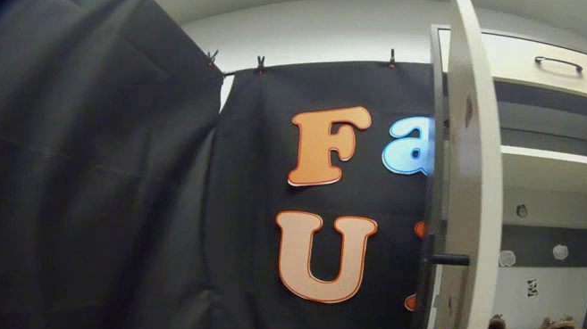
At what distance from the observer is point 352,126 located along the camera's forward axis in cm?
105.8

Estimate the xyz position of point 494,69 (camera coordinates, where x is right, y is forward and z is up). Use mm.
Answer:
(389, 454, 248)

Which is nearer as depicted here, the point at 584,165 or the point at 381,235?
the point at 584,165

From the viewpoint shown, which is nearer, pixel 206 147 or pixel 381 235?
pixel 381 235

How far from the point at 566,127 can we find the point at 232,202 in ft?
3.864

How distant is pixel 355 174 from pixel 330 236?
10.13 inches

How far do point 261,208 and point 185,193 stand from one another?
12.17 inches

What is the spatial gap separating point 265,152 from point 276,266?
508mm

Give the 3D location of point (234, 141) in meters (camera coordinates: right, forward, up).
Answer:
(-0.255, 1.217, 0.118)

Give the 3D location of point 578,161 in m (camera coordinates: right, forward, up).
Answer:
(0.537, 0.348, 0.040)

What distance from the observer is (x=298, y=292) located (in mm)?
889

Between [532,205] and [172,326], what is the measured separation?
4.134ft

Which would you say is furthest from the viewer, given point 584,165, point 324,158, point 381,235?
point 324,158

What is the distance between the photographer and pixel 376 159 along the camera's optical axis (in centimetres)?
95.5

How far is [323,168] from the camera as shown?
3.355 feet

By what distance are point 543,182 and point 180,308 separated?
125.2 cm

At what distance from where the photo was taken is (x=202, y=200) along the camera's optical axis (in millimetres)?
1117

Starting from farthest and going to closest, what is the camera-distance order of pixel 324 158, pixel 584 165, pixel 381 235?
pixel 324 158 → pixel 381 235 → pixel 584 165

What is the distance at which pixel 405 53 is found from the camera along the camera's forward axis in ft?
3.939

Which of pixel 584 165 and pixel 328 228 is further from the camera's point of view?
pixel 328 228

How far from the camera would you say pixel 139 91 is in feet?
2.838

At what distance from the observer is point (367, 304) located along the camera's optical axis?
2.570 ft

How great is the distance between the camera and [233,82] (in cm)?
139.9
